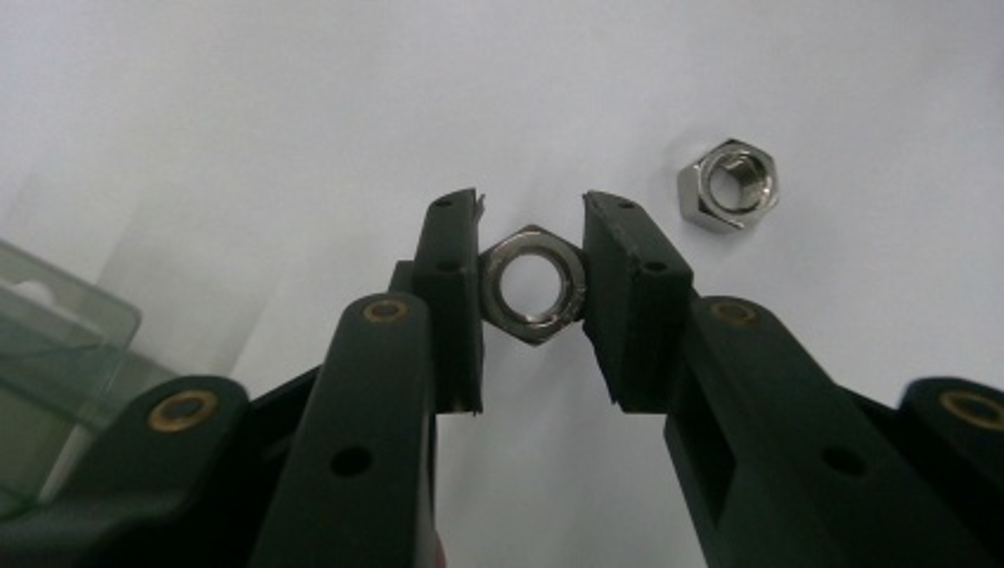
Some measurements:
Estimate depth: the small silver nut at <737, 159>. About 129mm from the camera.
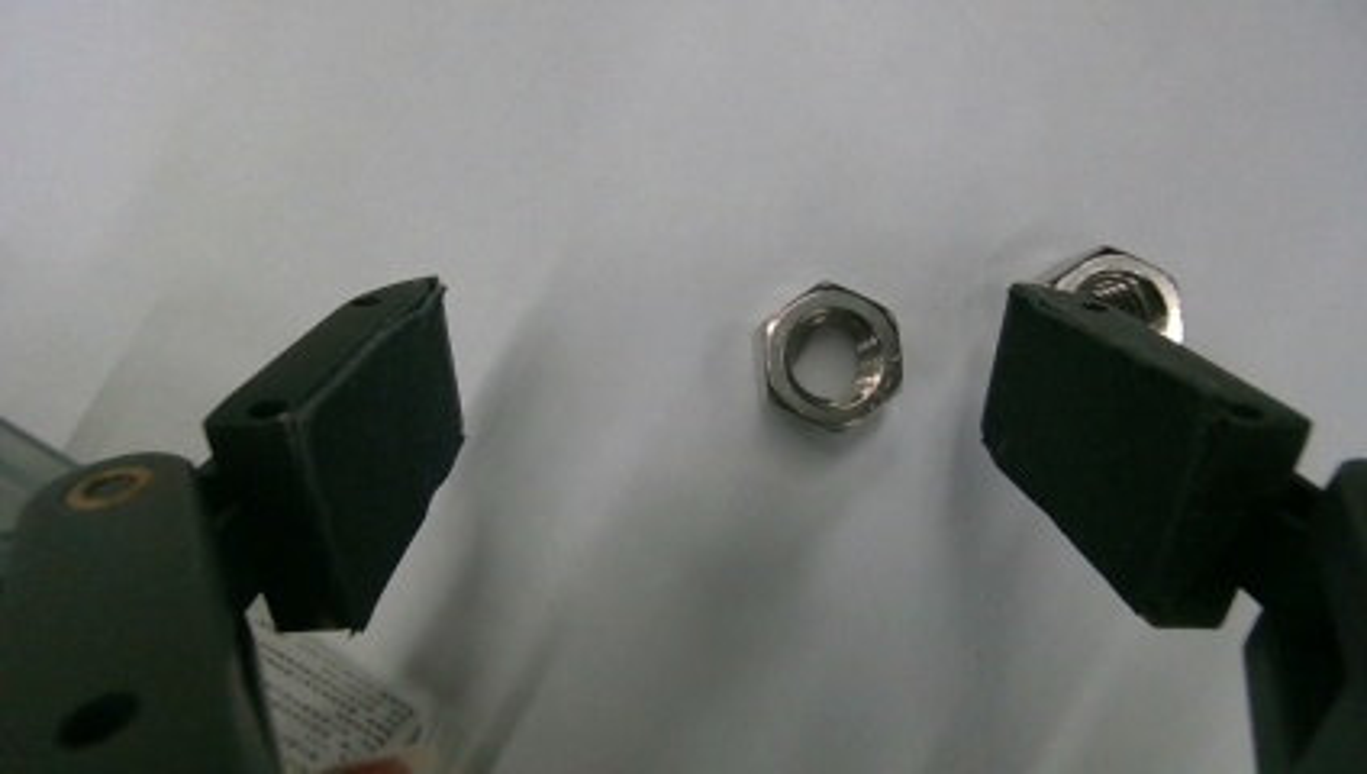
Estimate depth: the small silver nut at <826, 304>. About 106mm from the camera.
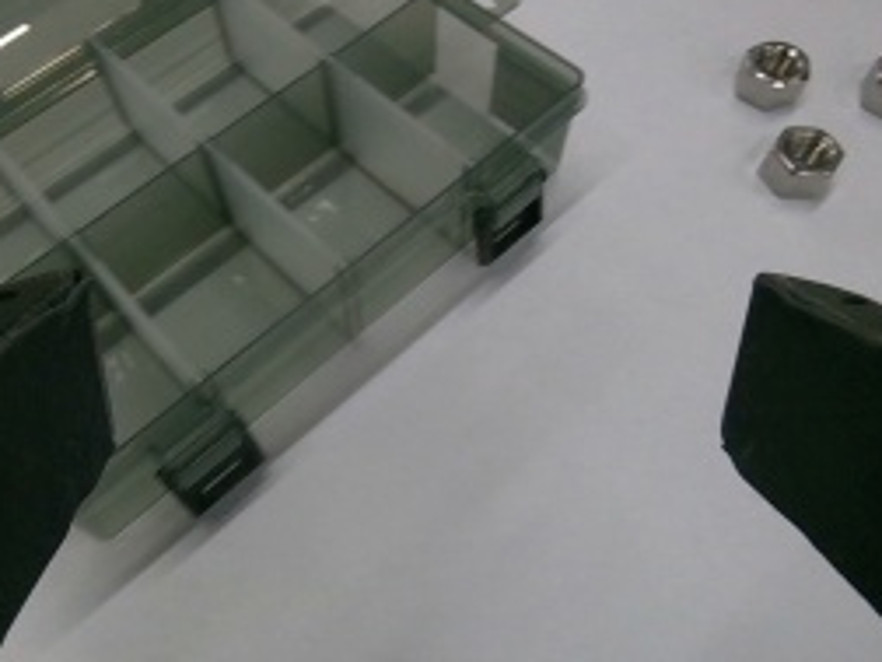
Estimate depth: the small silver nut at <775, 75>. About 265mm from the camera.
